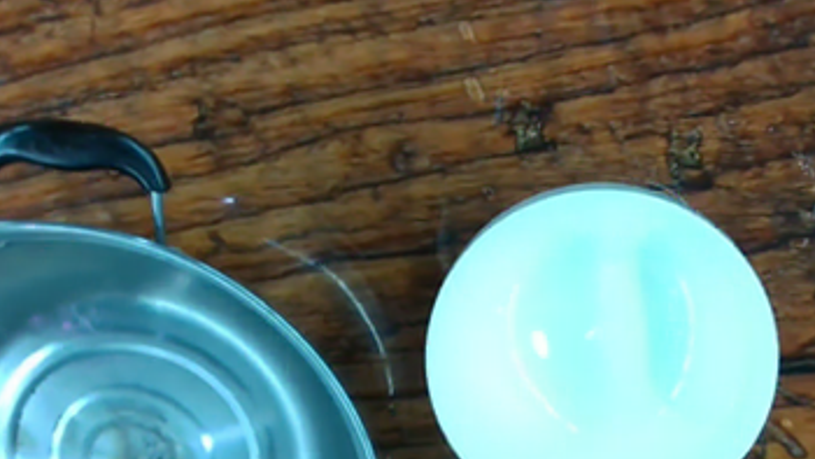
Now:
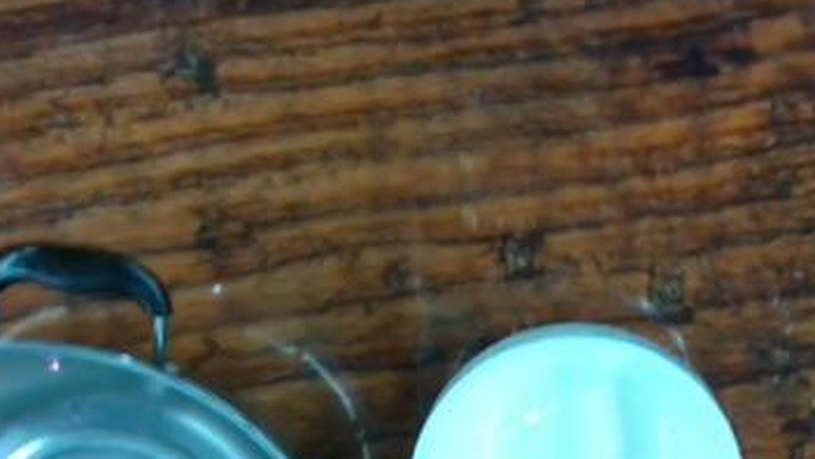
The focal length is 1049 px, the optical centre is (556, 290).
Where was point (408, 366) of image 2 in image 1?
[421, 252]
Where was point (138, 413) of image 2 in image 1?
[147, 311]
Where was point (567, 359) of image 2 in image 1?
[583, 225]
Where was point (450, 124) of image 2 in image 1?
out of view
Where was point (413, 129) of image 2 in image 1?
out of view
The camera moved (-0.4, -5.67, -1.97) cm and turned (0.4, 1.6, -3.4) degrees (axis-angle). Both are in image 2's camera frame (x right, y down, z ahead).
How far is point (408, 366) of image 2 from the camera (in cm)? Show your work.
In image 1: (421, 252)
Lens distortion: small
With the camera's turn undone = (421, 252) rotated by (-0.4, -1.6, 3.4) degrees = (393, 250)
Disparity in y = 250 - 366 = -116 px
Pixels from centre = 250 - 290 = -40 px
Depth = (focal length * move down - pixels from centre * move ahead) / disparity = (1049 * (-5.67) - (-40) * (-1.97)) / (-116) = (-5947.83 - 78.8) / (-116) = -6026.63 / (-116) = 52.0 cm
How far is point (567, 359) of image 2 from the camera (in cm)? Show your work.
In image 1: (583, 225)
Lens distortion: small
With the camera's turn undone = (583, 225) rotated by (-0.4, -1.6, 3.4) degrees = (557, 233)
Disparity in y = 233 - 359 = -126 px
Pixels from centre = 233 - 290 = -57 px
Depth = (focal length * move down - pixels from centre * move ahead) / disparity = (1049 * (-5.67) - (-57) * (-1.97)) / (-126) = (-5947.83 - 112.29) / (-126) = -6060.12 / (-126) = 48.1 cm
